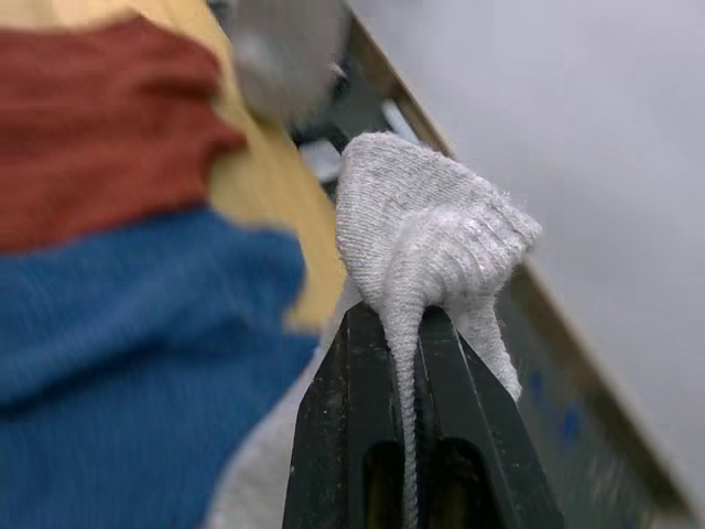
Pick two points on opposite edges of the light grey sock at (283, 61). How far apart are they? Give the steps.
Actual span ≈ 7.2 cm
Endpoints: (234, 61), (335, 61)
Span in pixels = 335 − 234 = 101 px
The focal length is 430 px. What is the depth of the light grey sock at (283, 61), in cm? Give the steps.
Distance = focal length × actual span / span in pixels = 430 × 7.2 / 101 = 30.7 cm
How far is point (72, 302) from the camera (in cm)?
20.2
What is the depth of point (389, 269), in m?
0.08
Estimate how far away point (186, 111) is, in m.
0.30
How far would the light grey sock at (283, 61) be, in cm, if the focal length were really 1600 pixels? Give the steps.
Distance = focal length × actual span / span in pixels = 1600 × 7.2 / 101 = 114.1 cm
